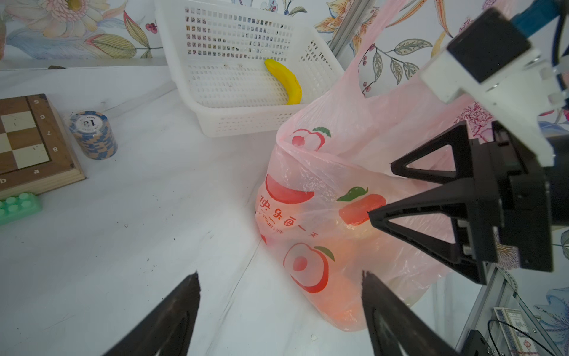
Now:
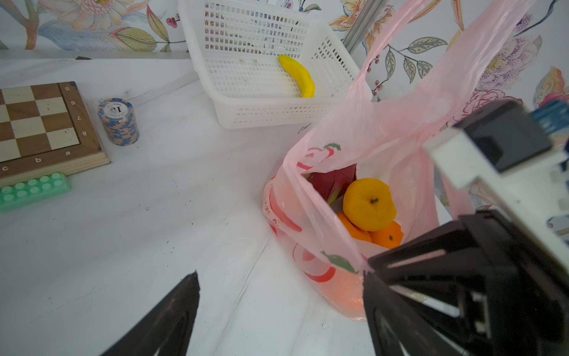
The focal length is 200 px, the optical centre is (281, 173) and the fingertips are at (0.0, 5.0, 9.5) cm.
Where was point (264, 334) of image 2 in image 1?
[251, 351]
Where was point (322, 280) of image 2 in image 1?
[314, 291]
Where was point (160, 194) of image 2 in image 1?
[139, 209]
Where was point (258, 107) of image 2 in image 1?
[241, 116]
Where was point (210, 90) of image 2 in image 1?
[188, 101]
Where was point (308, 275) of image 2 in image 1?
[300, 284]
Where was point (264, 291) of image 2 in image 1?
[251, 305]
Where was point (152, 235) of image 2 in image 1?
[131, 253]
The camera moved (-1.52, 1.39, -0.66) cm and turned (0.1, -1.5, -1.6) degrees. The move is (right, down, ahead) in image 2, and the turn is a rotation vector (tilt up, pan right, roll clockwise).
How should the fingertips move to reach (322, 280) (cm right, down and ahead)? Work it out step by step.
Match in image 1: (314, 291)
Lens distortion: small
Without the rotation = (314, 291) rotated by (-0.1, 1.5, 1.6) degrees = (316, 293)
Shift in y = 293 − 280 = 13 px
Pixels from centre = 293 − 173 = 120 px
Depth = (focal length × move down − pixels from centre × move ahead) / shift = (200 × 1.39 − 120 × (-0.66)) / 13 = (278 − (-79.2)) / 13 = 357.2 / 13 = 27.5 cm
Right of the camera ≈ 5.6 cm
Down from the camera ≈ 13.8 cm
From the fingertips = (right, down, depth) − fingertips = (5.6, 13.8, 27.5) − (0.0, 5.0, 9.5) = (5.6, 8.8, 18.0) cm
Between the fingers? no
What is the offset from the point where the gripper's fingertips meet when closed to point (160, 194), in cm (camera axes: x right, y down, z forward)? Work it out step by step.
Match in image 1: (139, 209)
Lens distortion: small
Without the rotation = (139, 209) rotated by (-0.1, 1.5, 1.6) degrees = (146, 205)
Shift in x = 146 − 160 = -14 px
Pixels from centre = 146 − 281 = -135 px
Depth = (focal length × move right − pixels from centre × move ahead) / shift = (200 × (-1.52) − (-135) × (-0.66)) / (-14) = (-304 − 89.1) / (-14) = -393.1 / (-14) = 28.1 cm
Right of the camera ≈ -17.1 cm
Down from the camera ≈ 2.8 cm
From the fingertips = (right, down, depth) − fingertips = (-17.1, 2.8, 28.1) − (0.0, 5.0, 9.5) = (-17.1, -2.2, 18.6) cm
Between the fingers? no
